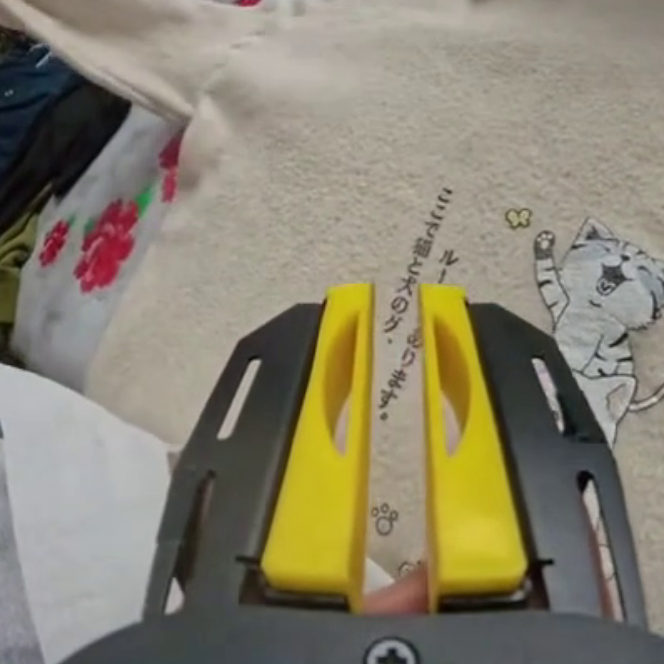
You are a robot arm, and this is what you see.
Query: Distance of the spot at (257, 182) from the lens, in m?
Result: 0.413 m.
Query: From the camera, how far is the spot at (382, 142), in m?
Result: 0.361 m.
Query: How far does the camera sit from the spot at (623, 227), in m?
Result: 0.250 m.
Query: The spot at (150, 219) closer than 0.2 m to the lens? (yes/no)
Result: No.
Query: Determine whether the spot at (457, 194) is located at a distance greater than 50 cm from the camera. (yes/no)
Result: No.
